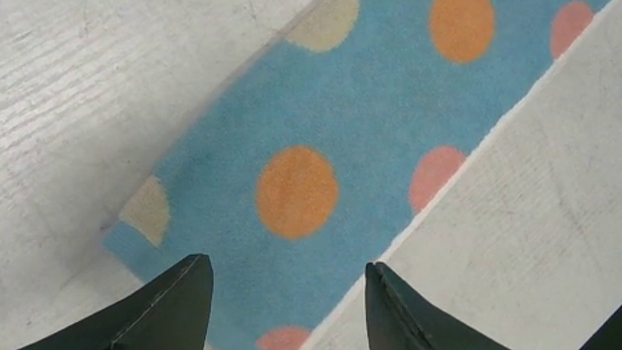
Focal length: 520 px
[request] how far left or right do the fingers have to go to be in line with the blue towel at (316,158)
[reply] right: 1.0 centimetres
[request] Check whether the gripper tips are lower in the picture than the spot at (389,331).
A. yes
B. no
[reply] B
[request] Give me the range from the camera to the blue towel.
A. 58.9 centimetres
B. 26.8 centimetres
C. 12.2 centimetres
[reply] B
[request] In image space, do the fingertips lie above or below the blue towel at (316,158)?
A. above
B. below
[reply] B
